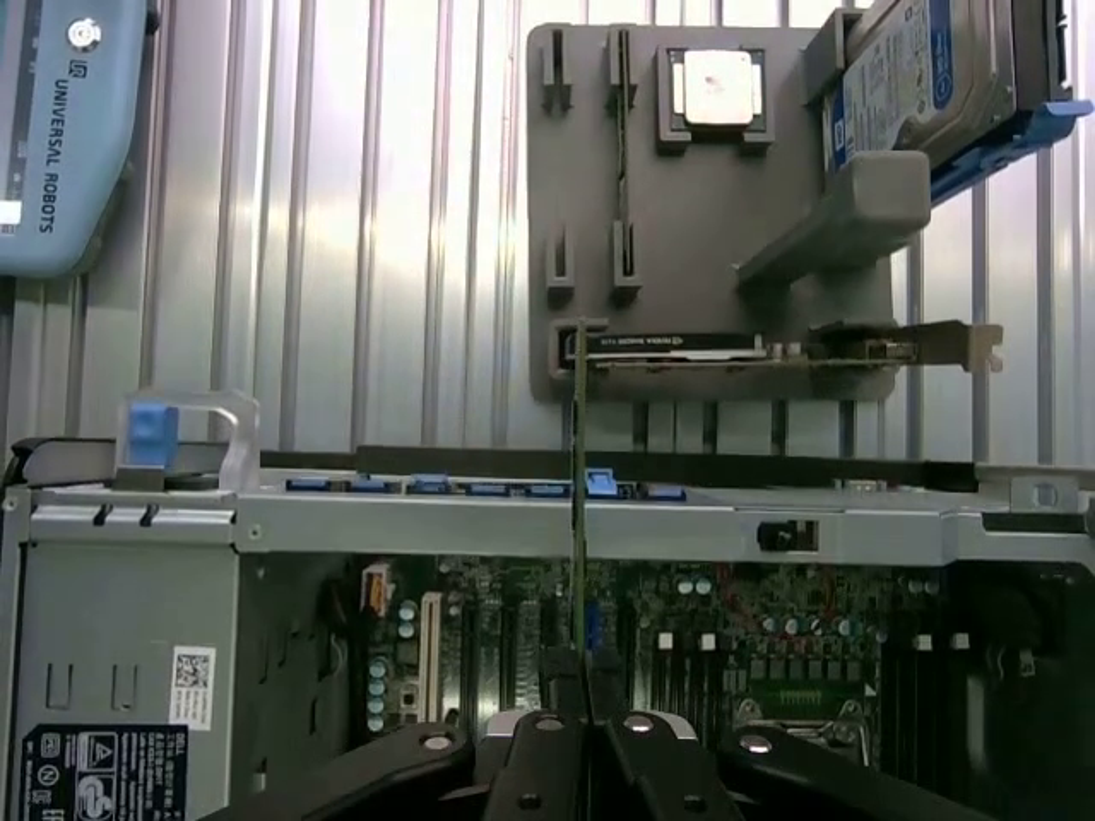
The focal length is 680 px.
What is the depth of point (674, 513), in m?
0.211
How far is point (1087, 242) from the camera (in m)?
0.398
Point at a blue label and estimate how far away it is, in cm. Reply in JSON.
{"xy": [945, 72], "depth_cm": 27.1}
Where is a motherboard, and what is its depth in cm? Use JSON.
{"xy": [724, 645], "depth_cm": 33.9}
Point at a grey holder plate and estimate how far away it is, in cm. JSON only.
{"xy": [709, 204], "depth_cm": 38.1}
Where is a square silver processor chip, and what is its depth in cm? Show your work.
Location: (721, 98)
Edge pixels: (719, 50), (719, 125)
Span in pixels = 125 − 50 = 75 px
Actual span ≈ 4.3 cm
Distance from the camera = focal length × actual span / span in pixels = 680 × 4.3 / 75 = 39.0 cm
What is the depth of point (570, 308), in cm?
37.4
